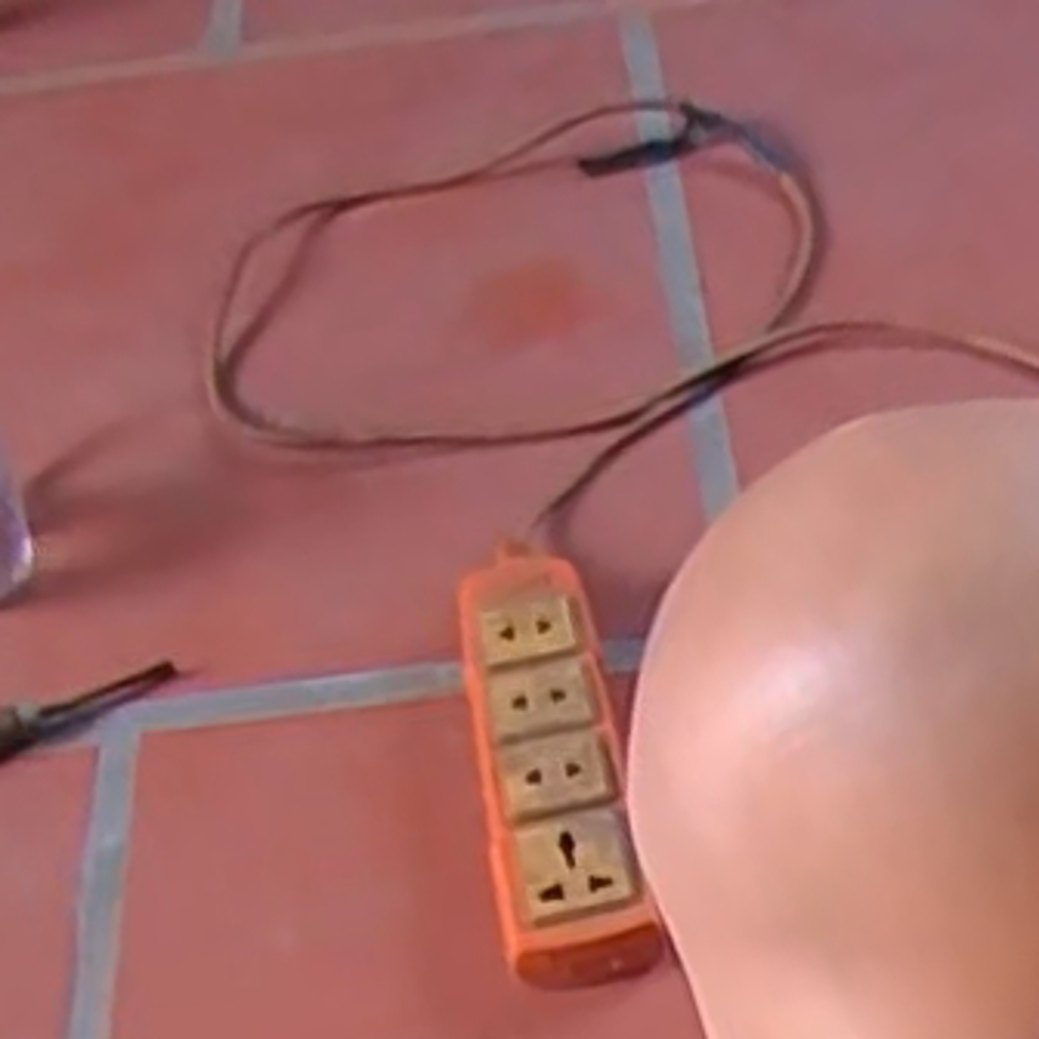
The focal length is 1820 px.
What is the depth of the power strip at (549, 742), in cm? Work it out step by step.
Edges: (500, 548), (598, 983)
Real span ~ 19.0 cm
Span in the image = sqrt((598 - 500)**2 + (983 - 548)**2) = 446 px
Distance = focal length * real span / span in the image = 1820 * 19.0 / 446 = 77.5 cm
